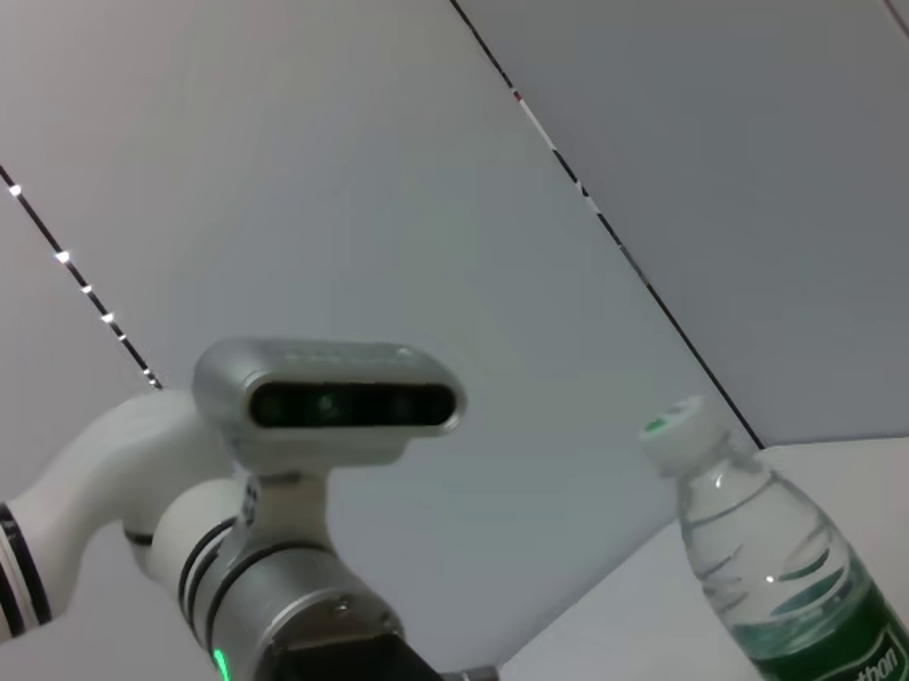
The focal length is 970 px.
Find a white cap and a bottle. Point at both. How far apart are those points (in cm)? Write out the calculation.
White cap: at (688, 432), depth ~ 38.0 cm
Bottle: at (788, 585), depth ~ 37.5 cm
Gap across the image ~ 6.9 cm
Depth gap = 38.0 - 37.5 = 0.5 cm
Distance = sqrt(gap across the image**2 + depth gap**2) = sqrt(6.9**2 + 0.5**2) = 6.9 cm
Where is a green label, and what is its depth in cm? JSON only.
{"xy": [866, 677], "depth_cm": 37.2}
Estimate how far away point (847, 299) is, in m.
0.683
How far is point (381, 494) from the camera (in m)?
0.826
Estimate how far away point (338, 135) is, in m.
0.840
